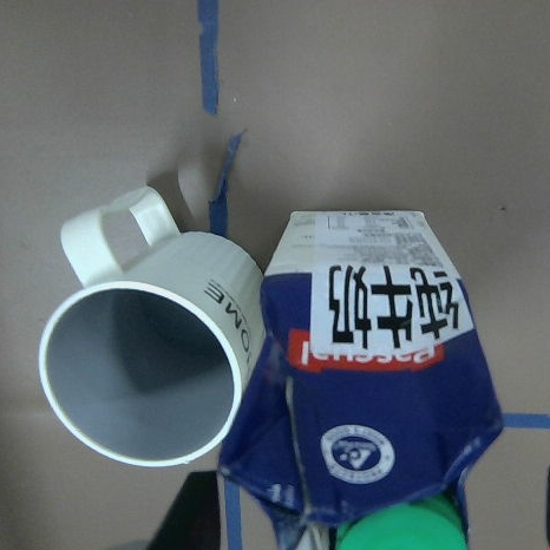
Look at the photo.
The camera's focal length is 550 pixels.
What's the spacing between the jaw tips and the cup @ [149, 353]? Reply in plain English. Distance is 0.174 meters.
